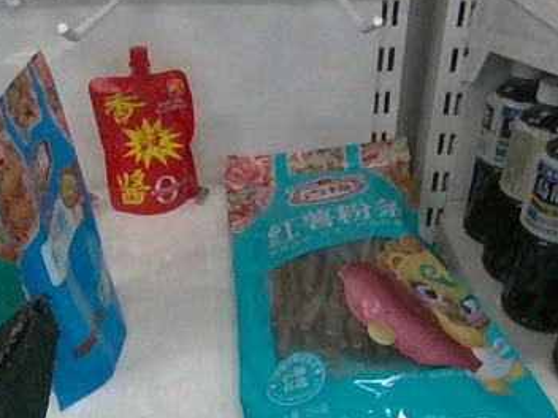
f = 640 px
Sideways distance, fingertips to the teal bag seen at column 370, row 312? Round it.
right by 8 centimeters
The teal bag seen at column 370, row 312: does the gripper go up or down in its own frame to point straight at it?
down
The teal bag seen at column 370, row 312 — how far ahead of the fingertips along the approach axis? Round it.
roughly 28 centimeters
